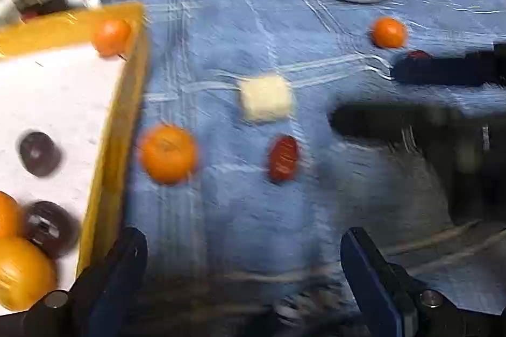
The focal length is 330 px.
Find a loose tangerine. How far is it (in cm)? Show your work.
Location: (169, 152)
Endpoints: (147, 132), (190, 176)
Apparent size = √((190 - 147)² + (176 - 132)²) = 62 px
True size ≈ 3.4 cm
Distance = focal length × true size / apparent size = 330 × 3.4 / 62 = 18.1 cm
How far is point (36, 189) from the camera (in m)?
0.172
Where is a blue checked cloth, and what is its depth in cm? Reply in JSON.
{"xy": [313, 6], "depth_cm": 34.4}
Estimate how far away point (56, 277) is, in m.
0.125
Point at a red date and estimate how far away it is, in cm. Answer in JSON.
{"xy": [283, 157], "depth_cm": 18.1}
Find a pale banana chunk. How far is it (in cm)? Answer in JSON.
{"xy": [265, 98], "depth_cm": 20.4}
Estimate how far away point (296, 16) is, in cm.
32.3
